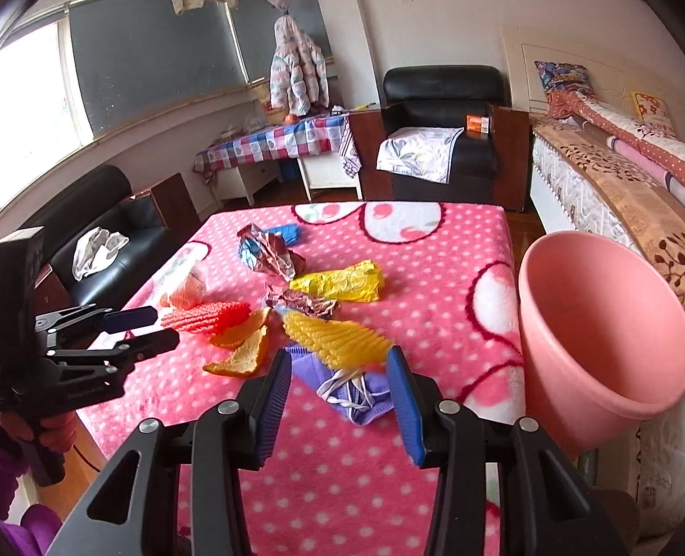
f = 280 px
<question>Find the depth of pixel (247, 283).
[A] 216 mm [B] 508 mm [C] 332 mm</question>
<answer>C</answer>
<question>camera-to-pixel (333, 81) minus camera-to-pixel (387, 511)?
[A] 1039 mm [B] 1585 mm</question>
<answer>B</answer>
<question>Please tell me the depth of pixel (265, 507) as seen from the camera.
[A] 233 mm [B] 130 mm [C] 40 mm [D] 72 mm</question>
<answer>B</answer>
